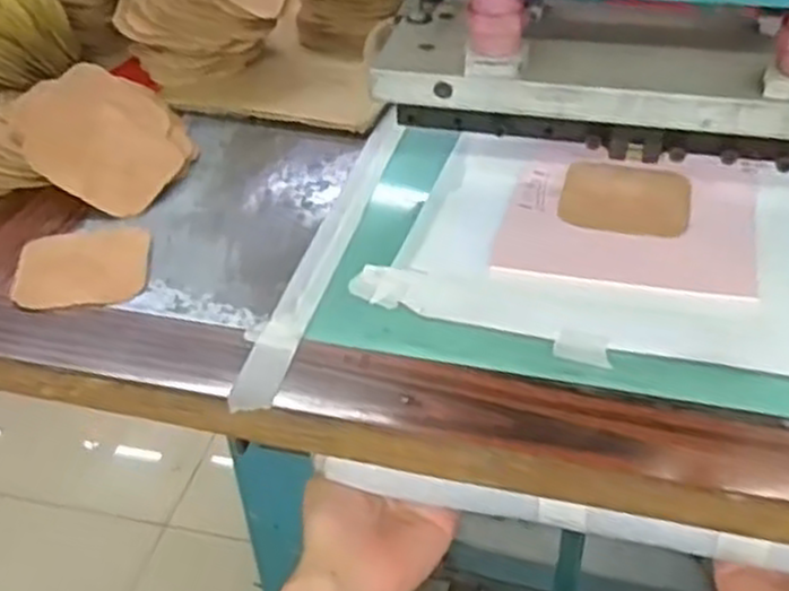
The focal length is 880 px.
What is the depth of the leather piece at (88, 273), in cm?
55.6
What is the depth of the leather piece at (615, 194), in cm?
58.3
